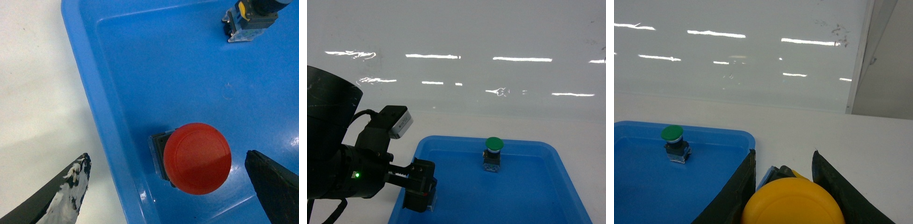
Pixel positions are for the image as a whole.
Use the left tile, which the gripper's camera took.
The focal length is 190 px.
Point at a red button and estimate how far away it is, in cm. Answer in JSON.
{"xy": [197, 158], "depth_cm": 9.9}
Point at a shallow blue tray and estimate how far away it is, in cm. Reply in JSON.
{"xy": [83, 70], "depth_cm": 14.1}
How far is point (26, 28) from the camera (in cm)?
16.7
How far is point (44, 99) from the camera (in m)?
0.160
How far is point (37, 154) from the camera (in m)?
0.152
